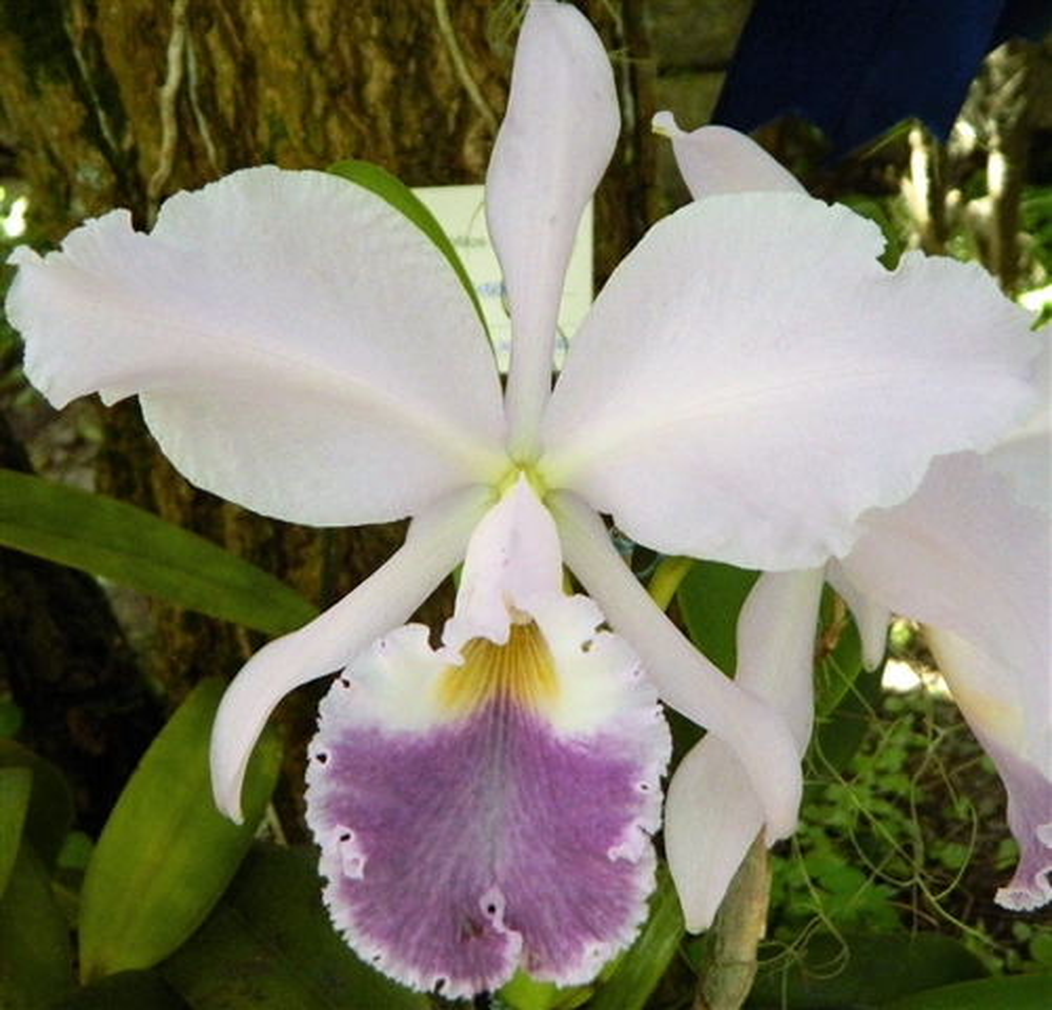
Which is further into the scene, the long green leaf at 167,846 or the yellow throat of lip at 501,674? long green leaf
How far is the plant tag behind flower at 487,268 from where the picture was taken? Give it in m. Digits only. 0.390
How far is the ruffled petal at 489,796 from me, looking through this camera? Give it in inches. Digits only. 10.4
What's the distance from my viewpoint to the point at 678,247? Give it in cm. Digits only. 26.2
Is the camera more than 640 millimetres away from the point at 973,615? no
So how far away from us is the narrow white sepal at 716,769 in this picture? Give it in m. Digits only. 0.292
